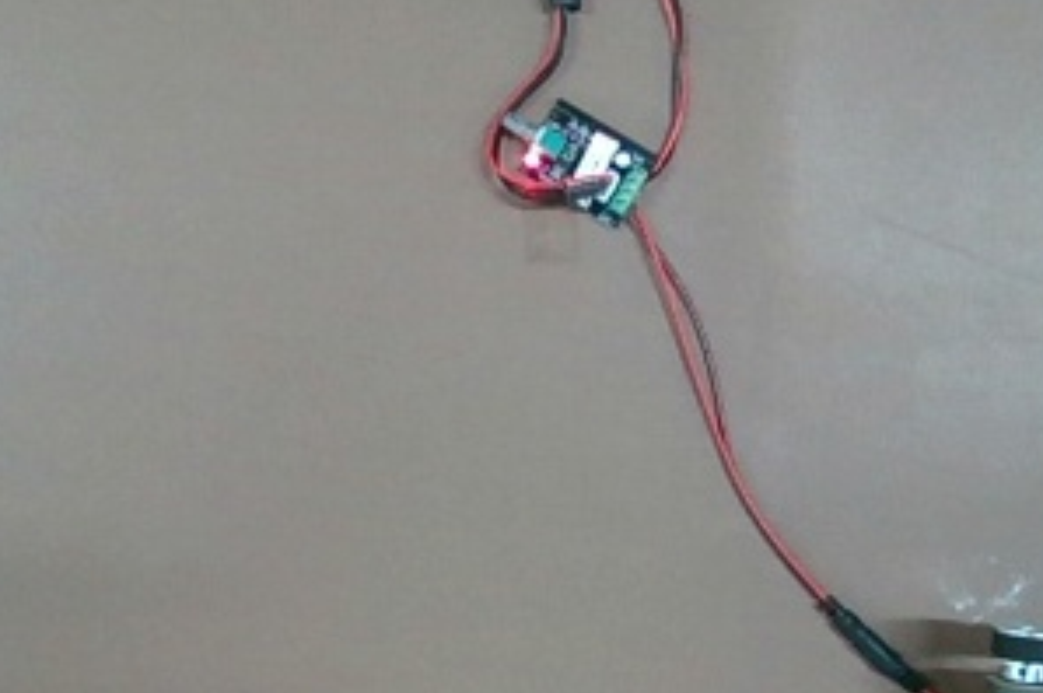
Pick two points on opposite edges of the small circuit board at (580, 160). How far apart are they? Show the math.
True size ≈ 5.6 cm
Edges: (524, 126), (638, 195)
Size in pixels = √((638 − 524)² + (195 − 126)²) = 133 px
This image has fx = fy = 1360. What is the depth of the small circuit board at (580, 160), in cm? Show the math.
Distance from the camera = focal length × true size / size in pixels = 1360 × 5.6 / 133 = 57.3 cm
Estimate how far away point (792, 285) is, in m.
0.584
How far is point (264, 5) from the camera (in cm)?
56.9
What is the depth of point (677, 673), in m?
0.605
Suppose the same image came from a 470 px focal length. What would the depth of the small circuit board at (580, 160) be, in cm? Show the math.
Distance from the camera = focal length × true size / size in pixels = 470 × 5.6 / 133 = 19.8 cm
